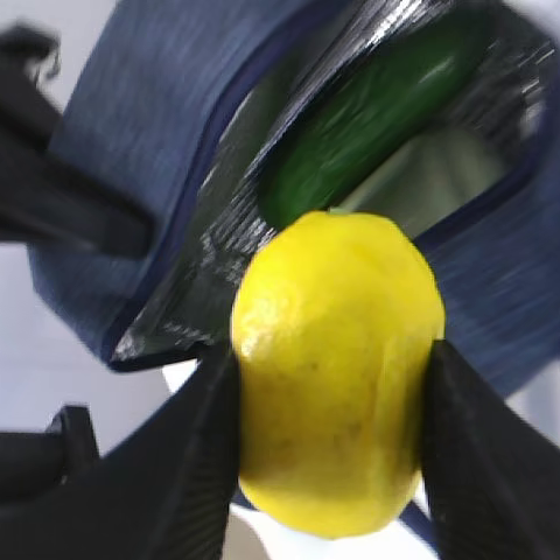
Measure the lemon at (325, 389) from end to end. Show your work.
Real size ≈ 6.6 cm
Edges: (302, 529), (356, 213)
Apparent size = √((356 − 302)² + (529 − 213)²) = 321 px
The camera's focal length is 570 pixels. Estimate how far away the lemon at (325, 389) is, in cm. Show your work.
Depth = focal length × real size ÷ apparent size = 570 × 6.6 ÷ 321 = 11.7 cm
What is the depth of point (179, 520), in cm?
6.8
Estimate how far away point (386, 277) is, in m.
0.114
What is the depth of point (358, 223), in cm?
12.2
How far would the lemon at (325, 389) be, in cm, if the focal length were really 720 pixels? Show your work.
Depth = focal length × real size ÷ apparent size = 720 × 6.6 ÷ 321 = 14.8 cm
